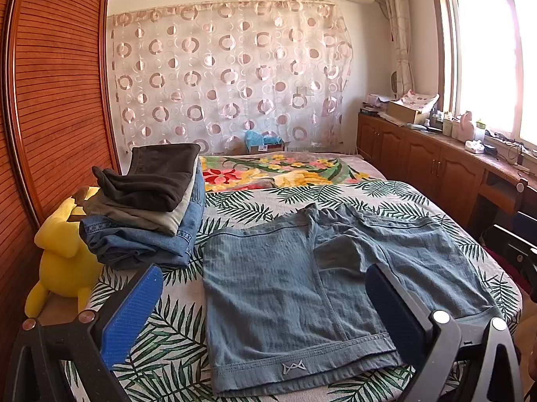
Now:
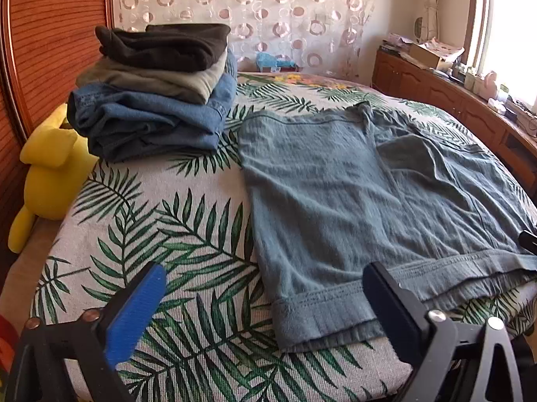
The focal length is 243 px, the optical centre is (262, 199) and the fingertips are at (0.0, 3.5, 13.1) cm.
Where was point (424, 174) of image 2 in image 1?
[351, 270]
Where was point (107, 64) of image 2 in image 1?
[104, 200]
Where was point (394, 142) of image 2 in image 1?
[329, 243]
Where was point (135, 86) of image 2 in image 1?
[125, 221]
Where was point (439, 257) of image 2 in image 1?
[346, 339]
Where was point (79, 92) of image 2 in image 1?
[87, 221]
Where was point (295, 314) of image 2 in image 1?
[222, 375]
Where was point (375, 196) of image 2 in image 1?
[297, 297]
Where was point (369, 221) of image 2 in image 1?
[287, 317]
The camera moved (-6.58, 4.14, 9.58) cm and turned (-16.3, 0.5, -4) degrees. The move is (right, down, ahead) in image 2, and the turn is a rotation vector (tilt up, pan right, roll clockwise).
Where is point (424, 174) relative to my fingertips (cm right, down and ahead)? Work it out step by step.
Same point in image 1: (351, 270)
Lens distortion: too large to triangulate
Depth by eye ≈ 22.4 cm
Right of the camera ≈ 17.9 cm
Down from the camera ≈ -2.7 cm
Offset = (right, down, depth) - fingertips = (17.9, -2.7, 22.4) - (0.0, 3.5, 13.1) = (17.9, -6.2, 9.3) cm
Would closing now pinch that exact spot? no
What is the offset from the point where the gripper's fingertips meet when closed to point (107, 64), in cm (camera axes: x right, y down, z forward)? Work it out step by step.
Same point in image 1: (104, 200)
Lens distortion: too large to triangulate
Depth by eye ≈ 18.0 cm
Right of the camera ≈ -15.7 cm
Down from the camera ≈ -13.7 cm
Offset = (right, down, depth) - fingertips = (-15.7, -13.7, 18.0) - (0.0, 3.5, 13.1) = (-15.7, -17.2, 4.9) cm
Would closing now pinch that exact spot? no
